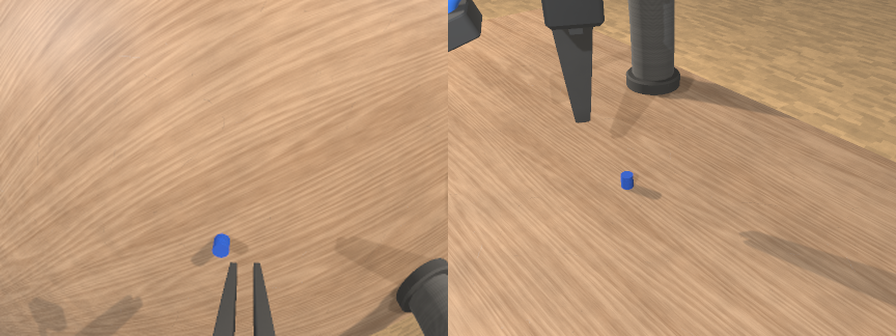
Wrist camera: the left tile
the cap at (221, 245) ahead of fingertips along the gripper's pointing direction (cm): 6.7
left or right from the fingertips to the cap at (221, 245): left
